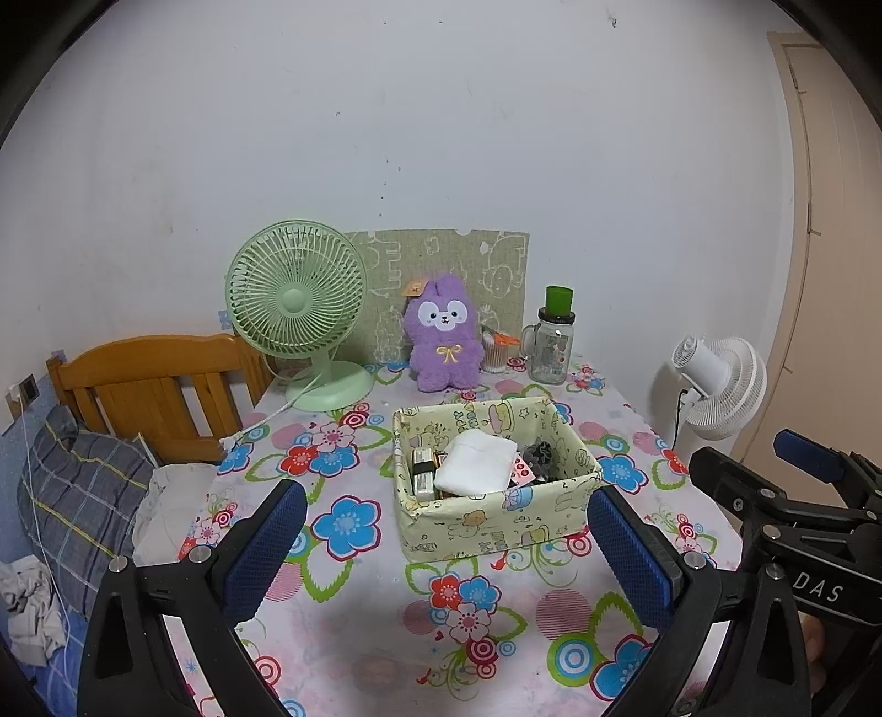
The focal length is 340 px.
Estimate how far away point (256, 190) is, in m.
0.522
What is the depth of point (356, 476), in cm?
43.0
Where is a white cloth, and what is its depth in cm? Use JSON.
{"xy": [476, 466], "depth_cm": 33.1}
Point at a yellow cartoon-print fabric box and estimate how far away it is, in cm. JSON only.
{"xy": [448, 529], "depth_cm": 28.2}
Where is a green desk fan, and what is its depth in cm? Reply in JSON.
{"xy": [298, 279], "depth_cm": 42.1}
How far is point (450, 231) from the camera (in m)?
0.626
